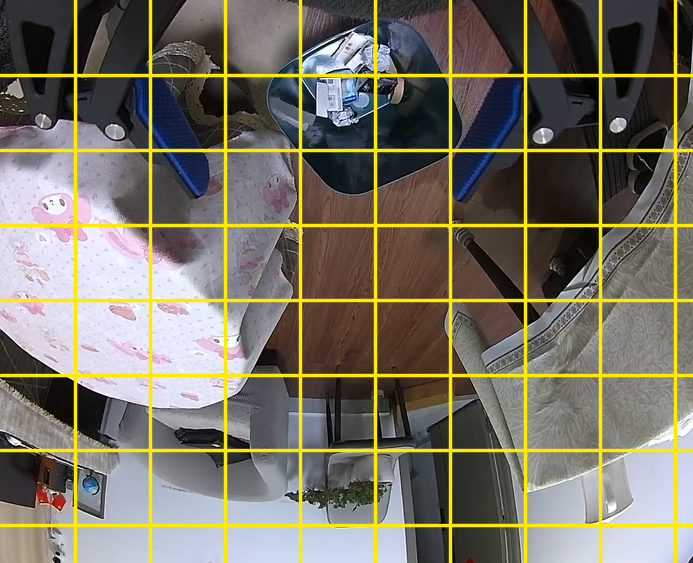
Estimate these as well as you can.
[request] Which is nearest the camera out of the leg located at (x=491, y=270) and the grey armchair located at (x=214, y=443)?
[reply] the leg
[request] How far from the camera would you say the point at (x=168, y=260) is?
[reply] 19.4 cm
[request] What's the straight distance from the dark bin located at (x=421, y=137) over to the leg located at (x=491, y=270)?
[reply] 39.0 cm
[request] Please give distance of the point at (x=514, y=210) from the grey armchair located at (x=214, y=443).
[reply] 144.6 cm
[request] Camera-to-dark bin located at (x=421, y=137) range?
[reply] 45.6 cm
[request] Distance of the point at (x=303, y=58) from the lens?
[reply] 47.8 cm
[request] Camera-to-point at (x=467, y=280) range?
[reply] 103.7 cm
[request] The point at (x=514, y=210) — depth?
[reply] 81.2 cm
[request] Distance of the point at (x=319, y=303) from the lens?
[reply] 106.7 cm
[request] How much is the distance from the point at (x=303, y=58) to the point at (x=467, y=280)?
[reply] 88.1 cm
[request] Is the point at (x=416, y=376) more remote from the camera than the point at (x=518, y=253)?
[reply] yes
